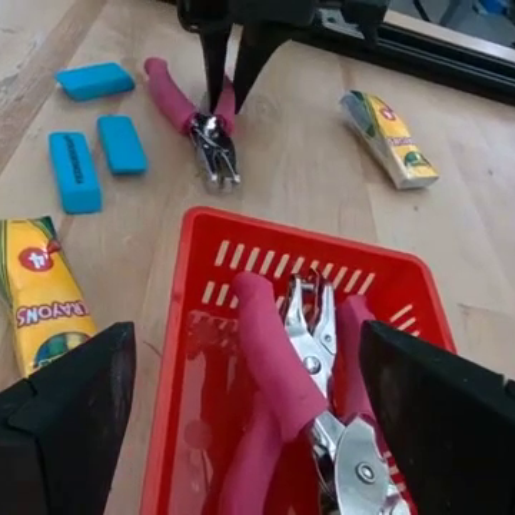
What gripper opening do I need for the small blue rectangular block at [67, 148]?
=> 2.2cm.
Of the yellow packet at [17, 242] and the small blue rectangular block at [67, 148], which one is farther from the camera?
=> The small blue rectangular block.
